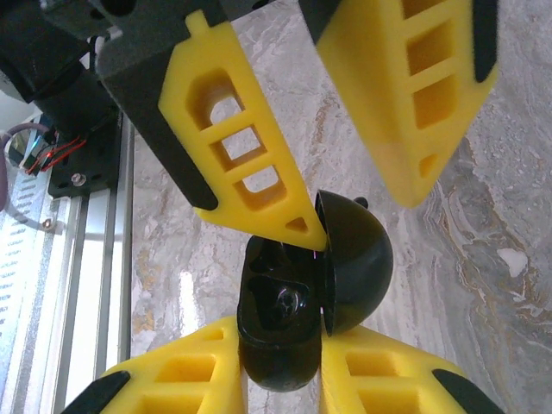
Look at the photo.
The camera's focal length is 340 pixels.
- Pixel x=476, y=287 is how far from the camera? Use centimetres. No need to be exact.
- 24 centimetres
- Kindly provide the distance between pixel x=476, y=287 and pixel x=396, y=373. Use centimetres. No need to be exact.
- 21 centimetres
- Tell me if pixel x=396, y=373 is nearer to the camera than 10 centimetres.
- yes
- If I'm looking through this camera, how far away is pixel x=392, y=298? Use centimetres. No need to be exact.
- 24 centimetres
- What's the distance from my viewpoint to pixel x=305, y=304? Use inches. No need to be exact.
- 3 inches
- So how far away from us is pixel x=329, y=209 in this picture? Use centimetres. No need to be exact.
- 8 centimetres
